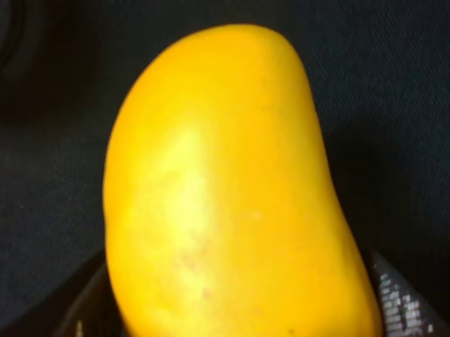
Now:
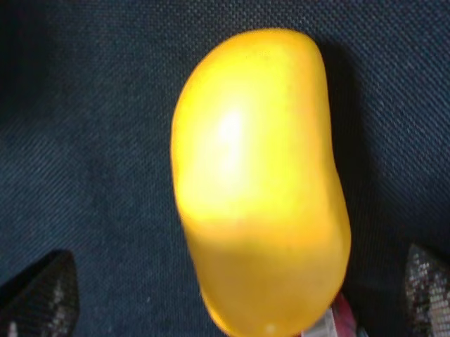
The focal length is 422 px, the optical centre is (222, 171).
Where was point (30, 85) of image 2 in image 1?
[70, 99]
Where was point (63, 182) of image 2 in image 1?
[73, 182]
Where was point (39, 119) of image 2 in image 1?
[69, 126]
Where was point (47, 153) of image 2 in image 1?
[67, 155]
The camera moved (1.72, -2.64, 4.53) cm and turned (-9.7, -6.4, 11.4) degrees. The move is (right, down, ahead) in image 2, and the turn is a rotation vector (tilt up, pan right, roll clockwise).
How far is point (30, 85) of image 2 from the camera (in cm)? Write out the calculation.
Match in image 1: (70, 99)
Lens distortion: small
Corrected for the turn = (70, 99) rotated by (9.7, 6.4, -11.4) degrees = (98, 55)
Shift in x = 98 - 30 = 68 px
Pixels from centre = 98 - 222 = -124 px
Depth = (focal length * move right - pixels from centre * move ahead) / shift = (422 * 1.72 - (-124) * 4.53) / 68 = (725.84 - (-561.72)) / 68 = 1287.56 / 68 = 18.9 cm
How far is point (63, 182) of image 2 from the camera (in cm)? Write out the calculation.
Match in image 1: (73, 182)
Lens distortion: small
Corrected for the turn = (73, 182) rotated by (9.7, 6.4, -11.4) degrees = (121, 135)
Shift in x = 121 - 63 = 58 px
Pixels from centre = 121 - 222 = -101 px
Depth = (focal length * move right - pixels from centre * move ahead) / shift = (422 * 1.72 - (-101) * 4.53) / 58 = (725.84 - (-457.53)) / 58 = 1183.37 / 58 = 20.4 cm
